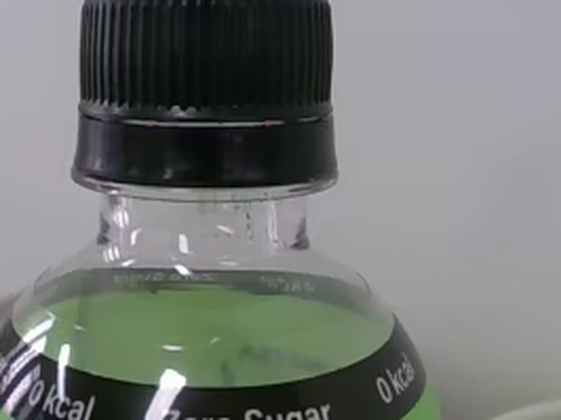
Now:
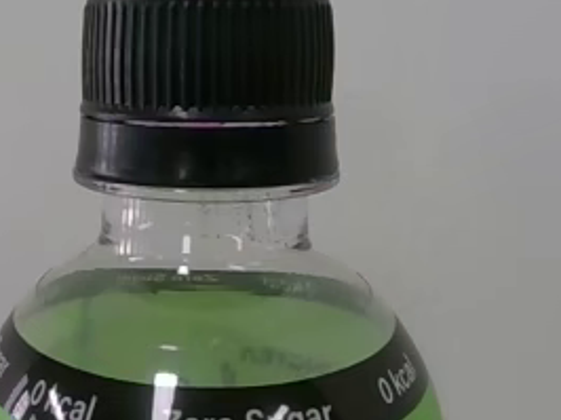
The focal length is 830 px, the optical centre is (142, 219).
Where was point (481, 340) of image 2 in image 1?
out of view
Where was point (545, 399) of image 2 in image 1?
out of view
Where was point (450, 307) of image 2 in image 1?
out of view
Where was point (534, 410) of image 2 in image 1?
out of view
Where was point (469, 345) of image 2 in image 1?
out of view
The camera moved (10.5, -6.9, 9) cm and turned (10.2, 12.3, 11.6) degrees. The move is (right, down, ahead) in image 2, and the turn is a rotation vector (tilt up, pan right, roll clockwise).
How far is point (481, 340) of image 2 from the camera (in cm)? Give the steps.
Match in image 1: out of view, so can't triangulate
Depth by eye: about 22.2 cm
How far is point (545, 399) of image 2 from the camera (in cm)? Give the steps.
Match in image 1: out of view, so can't triangulate
Depth by eye: about 22.1 cm
